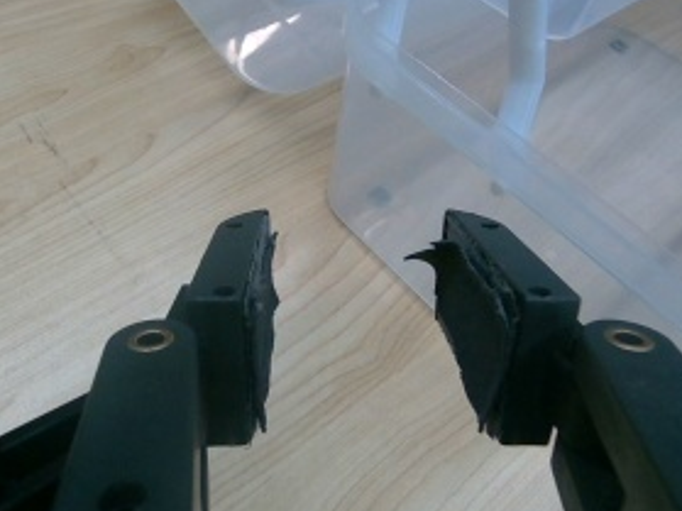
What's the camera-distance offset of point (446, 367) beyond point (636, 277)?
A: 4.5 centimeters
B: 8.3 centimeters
B
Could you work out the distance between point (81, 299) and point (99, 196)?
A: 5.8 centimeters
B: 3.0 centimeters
A
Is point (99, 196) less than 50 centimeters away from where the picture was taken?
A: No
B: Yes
B
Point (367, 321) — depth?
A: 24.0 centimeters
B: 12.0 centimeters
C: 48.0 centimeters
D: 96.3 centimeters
A
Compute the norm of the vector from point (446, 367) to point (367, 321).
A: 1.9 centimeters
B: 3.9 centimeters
B
